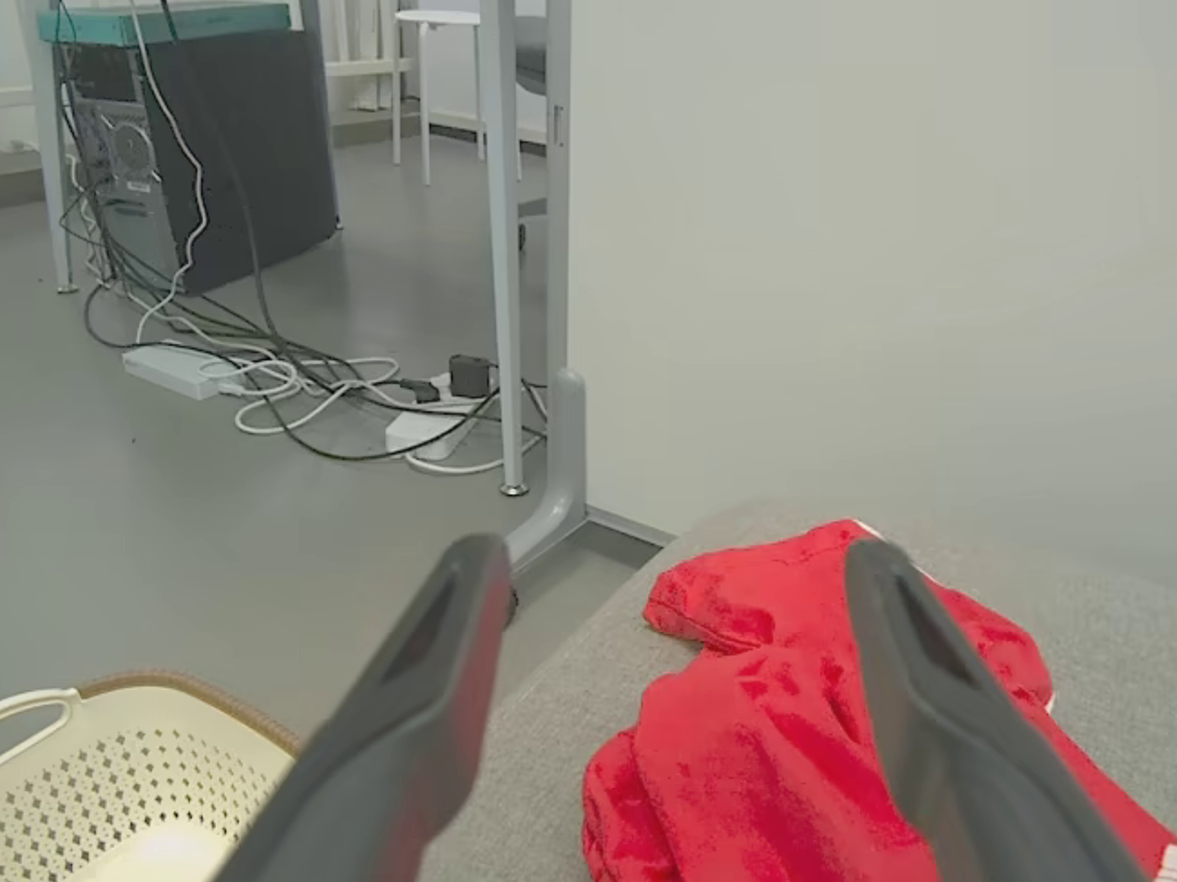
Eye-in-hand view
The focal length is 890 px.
For this image, determine the depth of the cream perforated laundry basket at x=24, y=872. (in millimeters) A rough figure will do.
626 millimeters
Any idea how wide the computer tower at x=248, y=116 is in millimeters? A rough figure will do.
454 millimeters
Looking at this photo, is the garment at x=765, y=872 or the computer tower at x=248, y=116 farther from where the picture was taken?
The computer tower
